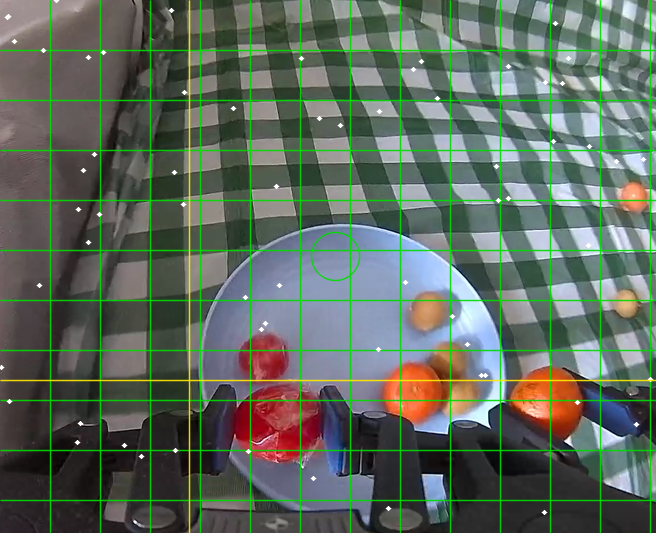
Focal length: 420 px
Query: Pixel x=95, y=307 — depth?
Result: 24.5 cm
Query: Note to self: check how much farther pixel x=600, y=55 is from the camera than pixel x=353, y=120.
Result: 11.2 cm
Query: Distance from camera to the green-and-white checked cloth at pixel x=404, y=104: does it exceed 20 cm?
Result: yes
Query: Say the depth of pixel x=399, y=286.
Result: 29.5 cm
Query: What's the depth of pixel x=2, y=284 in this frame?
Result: 16.2 cm
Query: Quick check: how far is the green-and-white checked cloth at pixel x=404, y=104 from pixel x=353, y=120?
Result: 6.9 cm
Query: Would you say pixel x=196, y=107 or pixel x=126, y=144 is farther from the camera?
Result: pixel x=196, y=107
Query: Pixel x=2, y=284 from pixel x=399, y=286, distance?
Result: 25.0 cm
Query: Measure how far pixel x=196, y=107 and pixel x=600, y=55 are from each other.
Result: 61.2 cm
